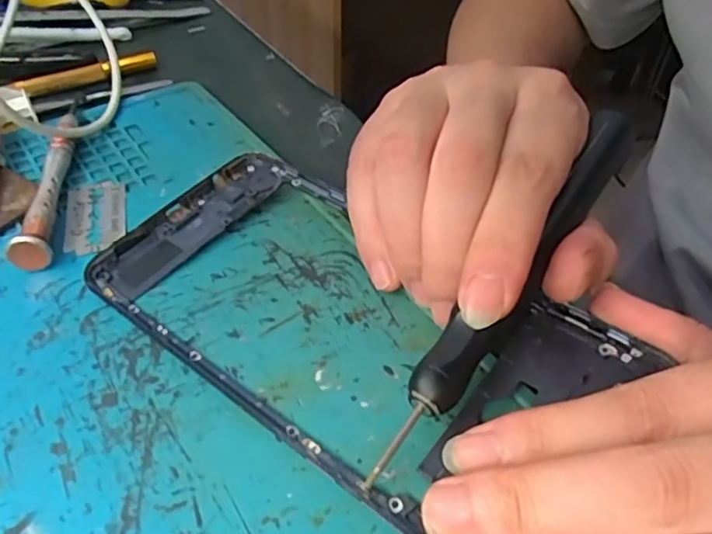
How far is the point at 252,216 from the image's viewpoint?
0.23 m

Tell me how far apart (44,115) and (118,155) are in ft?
0.18

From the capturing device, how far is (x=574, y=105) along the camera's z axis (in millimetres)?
196

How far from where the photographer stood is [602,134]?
0.21 meters

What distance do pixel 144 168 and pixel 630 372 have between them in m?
0.20

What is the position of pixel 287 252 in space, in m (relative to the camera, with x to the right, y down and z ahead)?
(-0.025, -0.005, 0.222)

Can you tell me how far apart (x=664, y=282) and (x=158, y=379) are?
26.2 centimetres

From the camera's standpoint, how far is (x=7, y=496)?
0.16 meters

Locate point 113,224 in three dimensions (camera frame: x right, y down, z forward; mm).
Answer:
(-91, -16, 231)

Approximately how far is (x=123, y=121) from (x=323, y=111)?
91 millimetres

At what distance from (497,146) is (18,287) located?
0.16 metres

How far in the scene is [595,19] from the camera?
368mm

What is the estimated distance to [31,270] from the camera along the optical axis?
21.1 centimetres

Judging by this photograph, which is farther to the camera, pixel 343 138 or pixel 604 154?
pixel 343 138

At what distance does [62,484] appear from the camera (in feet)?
0.52

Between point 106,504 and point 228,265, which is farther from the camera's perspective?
point 228,265

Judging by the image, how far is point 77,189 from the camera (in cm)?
24.5

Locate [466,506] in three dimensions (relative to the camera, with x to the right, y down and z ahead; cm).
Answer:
(2.6, 5.6, 14.4)

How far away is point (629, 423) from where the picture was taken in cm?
14.4

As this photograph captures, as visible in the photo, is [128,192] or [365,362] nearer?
[365,362]

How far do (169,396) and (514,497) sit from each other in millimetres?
99

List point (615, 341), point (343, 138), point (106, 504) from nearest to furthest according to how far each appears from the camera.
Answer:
point (106, 504), point (615, 341), point (343, 138)

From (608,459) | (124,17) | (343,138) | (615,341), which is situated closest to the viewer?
(608,459)
